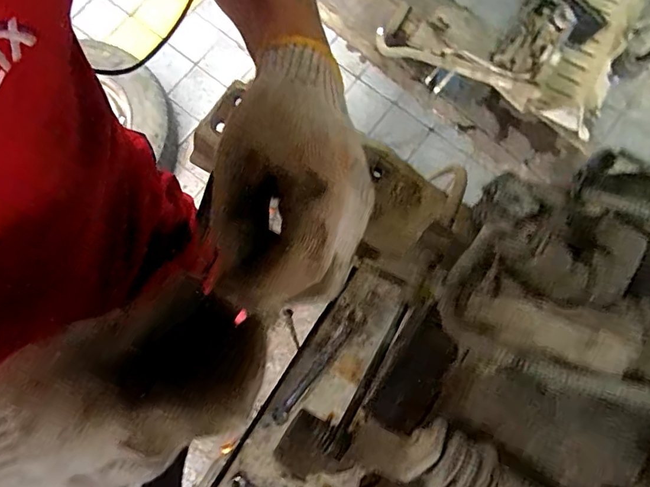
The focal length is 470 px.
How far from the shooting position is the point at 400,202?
1.696 feet

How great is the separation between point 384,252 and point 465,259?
0.688ft

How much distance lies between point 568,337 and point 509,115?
1542 millimetres

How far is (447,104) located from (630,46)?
598 mm

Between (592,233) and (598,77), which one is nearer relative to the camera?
(592,233)

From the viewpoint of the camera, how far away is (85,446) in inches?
7.93

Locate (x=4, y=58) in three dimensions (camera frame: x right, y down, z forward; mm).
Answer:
(-150, -86, 212)

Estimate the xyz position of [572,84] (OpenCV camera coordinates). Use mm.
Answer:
(860, -555, 1710)

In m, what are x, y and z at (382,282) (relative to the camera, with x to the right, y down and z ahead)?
(0.071, 0.049, 0.594)

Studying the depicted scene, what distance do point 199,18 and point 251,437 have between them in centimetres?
155.1

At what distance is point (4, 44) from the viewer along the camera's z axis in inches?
8.27

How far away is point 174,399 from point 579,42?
1911mm

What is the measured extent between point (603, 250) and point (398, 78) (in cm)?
148.8

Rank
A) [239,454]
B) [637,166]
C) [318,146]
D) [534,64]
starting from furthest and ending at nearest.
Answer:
[534,64] → [239,454] → [637,166] → [318,146]

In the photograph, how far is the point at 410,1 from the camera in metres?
1.69

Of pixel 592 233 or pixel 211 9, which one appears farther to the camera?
pixel 211 9

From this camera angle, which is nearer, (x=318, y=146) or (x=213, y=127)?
(x=318, y=146)

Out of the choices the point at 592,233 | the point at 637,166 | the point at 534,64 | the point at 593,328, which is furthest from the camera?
the point at 534,64

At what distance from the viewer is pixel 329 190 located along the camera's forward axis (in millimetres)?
224

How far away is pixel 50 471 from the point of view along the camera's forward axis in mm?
203

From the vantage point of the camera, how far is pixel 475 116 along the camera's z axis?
63.07 inches

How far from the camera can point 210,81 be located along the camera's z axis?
1.62 metres

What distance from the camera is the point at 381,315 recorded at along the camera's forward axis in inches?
23.23
